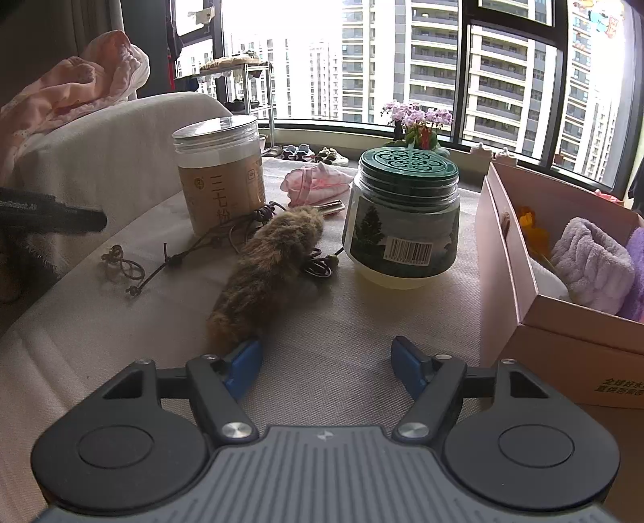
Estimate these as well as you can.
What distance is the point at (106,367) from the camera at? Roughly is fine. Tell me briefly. Somewhere near 0.15 meters.
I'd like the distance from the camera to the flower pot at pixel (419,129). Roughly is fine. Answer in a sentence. The depth is 1.57 meters.
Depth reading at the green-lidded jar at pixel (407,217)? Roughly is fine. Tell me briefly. 0.17 meters, roughly.
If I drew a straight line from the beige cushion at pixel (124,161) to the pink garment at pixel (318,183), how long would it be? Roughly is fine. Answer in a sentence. It comes to 0.23 meters.
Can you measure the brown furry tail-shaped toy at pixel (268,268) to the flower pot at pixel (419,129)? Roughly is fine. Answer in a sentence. The distance is about 1.74 meters.
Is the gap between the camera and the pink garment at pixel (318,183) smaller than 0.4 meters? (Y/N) Y
